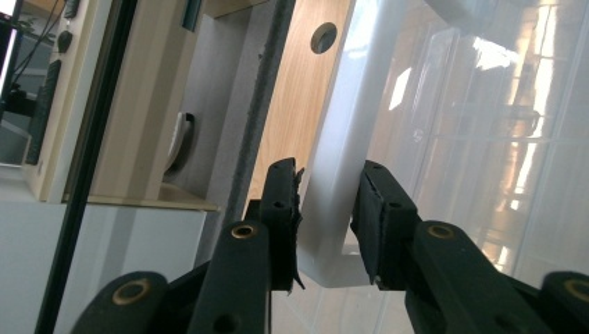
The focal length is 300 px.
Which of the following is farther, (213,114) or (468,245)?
(213,114)

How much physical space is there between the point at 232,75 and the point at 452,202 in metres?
1.60

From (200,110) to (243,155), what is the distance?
1.845 ft

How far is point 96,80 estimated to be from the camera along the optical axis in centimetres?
107.9

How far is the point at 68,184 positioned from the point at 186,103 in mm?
1030

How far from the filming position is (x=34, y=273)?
42.49 inches

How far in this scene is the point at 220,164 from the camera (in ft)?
5.37

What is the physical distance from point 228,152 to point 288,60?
3.819ft

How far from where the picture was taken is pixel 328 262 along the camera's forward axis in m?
0.10

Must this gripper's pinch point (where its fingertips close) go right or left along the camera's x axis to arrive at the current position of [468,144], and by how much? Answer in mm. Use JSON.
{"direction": "right", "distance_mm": 150}

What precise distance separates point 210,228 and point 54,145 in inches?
29.76

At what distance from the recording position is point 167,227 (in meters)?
1.40

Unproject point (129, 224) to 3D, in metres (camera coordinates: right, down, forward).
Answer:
(-0.703, 0.247, 1.275)

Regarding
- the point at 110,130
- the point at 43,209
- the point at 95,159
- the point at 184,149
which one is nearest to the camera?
the point at 95,159

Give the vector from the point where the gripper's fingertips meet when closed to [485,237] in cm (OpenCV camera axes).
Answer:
(16.4, 5.7, 16.0)

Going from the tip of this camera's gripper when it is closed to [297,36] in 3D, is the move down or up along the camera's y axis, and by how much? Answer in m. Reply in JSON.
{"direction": "up", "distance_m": 0.222}

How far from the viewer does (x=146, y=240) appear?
1337 mm

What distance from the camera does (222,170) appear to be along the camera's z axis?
1617 mm

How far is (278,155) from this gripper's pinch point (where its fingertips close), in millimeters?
370

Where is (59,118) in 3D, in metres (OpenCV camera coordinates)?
(-0.863, -0.173, 1.093)

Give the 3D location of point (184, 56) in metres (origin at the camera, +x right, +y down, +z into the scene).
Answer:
(-0.500, -0.495, 1.352)

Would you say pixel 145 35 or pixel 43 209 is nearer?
pixel 43 209

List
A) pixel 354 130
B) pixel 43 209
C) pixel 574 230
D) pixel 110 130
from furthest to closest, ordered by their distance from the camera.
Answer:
pixel 110 130 > pixel 43 209 > pixel 574 230 > pixel 354 130

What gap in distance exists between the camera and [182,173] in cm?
189.4

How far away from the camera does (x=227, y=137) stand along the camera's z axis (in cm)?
164.0

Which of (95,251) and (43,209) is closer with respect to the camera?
(43,209)

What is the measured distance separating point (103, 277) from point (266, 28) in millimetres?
1375
